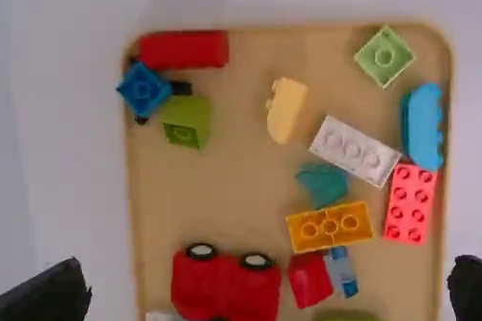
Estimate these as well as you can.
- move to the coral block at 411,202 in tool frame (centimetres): 11.0 right, then 9.6 down, then 16.8 forward
